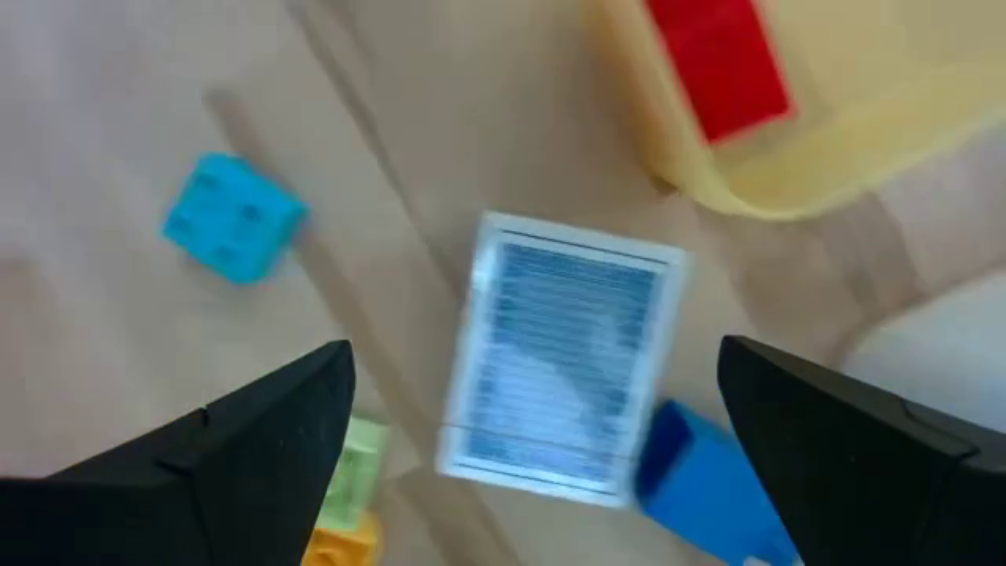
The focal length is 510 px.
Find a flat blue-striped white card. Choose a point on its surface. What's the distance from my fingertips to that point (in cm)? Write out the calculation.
Where the fingertips would meet: pixel (551, 367), depth ≈ 10.9 cm
Flat blue-striped white card: pixel (560, 360), depth ≈ 17.0 cm
Forward = object depth - fingertip depth = 17.0 - 10.9 = 6.1 cm
Right of the fingertips ≈ 0.9 cm
Down from the fingertips ≈ 0.8 cm
Straight-line distance = √(forward² + right² + down²) = √(6.1² + 0.9² + 0.8²) = 6.2 cm
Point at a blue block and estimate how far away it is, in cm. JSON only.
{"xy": [703, 469], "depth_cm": 16.0}
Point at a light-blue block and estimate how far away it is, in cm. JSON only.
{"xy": [231, 219], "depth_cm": 16.4}
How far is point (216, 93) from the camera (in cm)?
18.0
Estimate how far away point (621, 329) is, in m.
0.167
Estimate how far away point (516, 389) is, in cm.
17.2
